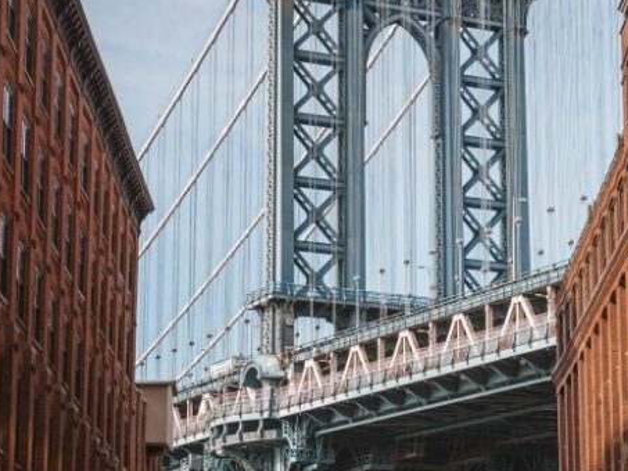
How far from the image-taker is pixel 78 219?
70.5m

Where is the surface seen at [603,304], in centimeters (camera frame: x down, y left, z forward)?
(224, -944, 7417)

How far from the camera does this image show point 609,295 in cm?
7217

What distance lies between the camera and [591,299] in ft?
257

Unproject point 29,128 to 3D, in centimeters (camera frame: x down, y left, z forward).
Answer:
(-274, 724, 5896)

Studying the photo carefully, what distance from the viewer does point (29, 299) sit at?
59.1m

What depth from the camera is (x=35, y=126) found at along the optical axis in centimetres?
5980

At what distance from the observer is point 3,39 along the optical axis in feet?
175

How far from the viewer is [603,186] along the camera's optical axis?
73.7 meters

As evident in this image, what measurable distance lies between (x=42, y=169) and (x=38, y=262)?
8.62 feet

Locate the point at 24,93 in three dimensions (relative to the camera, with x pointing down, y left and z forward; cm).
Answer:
(-353, 718, 5736)

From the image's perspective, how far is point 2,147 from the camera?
53665 millimetres

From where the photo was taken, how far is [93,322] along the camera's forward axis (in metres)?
75.6
